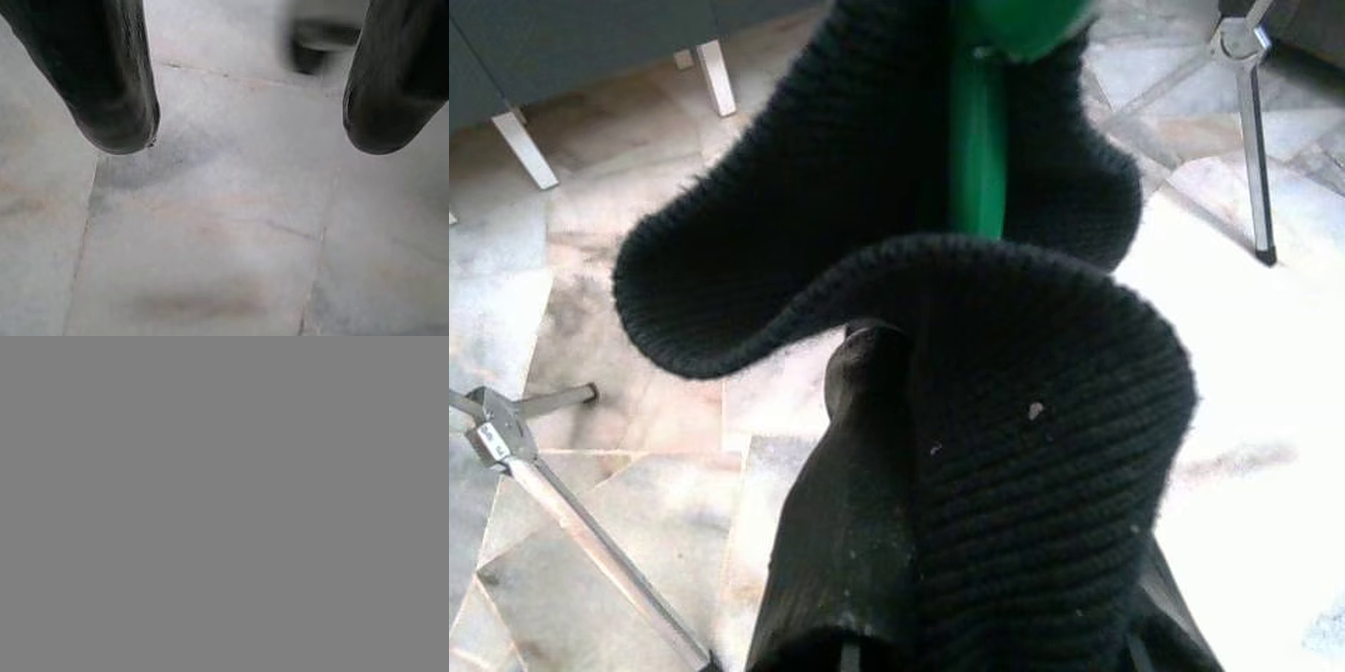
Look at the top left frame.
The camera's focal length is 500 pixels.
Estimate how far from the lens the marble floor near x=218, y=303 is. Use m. Somewhere near 0.669 m.
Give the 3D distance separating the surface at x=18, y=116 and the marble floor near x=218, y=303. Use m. That's roughly 0.373 m.
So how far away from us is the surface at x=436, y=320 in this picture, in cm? That's 62.9 cm.
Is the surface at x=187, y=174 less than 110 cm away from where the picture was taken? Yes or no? yes
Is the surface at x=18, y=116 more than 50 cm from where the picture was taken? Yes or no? yes
